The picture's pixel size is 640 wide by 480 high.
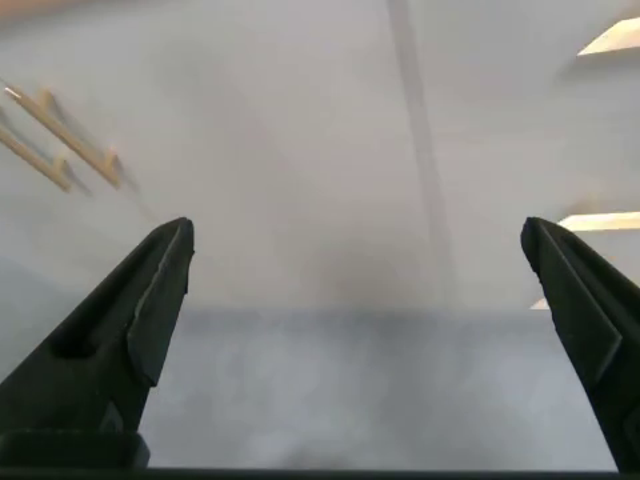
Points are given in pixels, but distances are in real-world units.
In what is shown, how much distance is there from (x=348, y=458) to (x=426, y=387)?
0.201 metres

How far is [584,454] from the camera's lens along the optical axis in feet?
2.370

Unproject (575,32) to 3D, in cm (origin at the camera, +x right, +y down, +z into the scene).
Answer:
(19.9, -16.2, 33.3)

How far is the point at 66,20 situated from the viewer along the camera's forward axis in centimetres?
38.5

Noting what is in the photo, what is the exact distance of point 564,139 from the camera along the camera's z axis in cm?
42.1

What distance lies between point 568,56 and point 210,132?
35.4cm

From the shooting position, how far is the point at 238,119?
0.461 m

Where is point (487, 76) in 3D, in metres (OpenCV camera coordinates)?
(0.146, -0.142, 0.375)

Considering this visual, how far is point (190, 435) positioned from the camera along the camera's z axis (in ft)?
3.207

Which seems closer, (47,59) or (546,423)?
(47,59)

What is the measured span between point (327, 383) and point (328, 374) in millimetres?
20

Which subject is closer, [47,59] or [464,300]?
[47,59]

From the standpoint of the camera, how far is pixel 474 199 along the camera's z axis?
512 mm

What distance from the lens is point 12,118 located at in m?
0.515

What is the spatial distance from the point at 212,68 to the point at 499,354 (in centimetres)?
73.3

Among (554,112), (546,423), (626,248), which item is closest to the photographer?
(554,112)

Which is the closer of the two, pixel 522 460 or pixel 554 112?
pixel 554 112

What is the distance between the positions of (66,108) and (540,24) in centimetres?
48.1

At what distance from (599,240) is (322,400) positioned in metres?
0.607

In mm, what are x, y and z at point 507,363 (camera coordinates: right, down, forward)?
(360, 238, 829)

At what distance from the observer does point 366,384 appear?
895 millimetres

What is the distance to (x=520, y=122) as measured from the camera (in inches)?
16.11

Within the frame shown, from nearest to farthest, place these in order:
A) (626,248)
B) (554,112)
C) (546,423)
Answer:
(554,112) < (626,248) < (546,423)
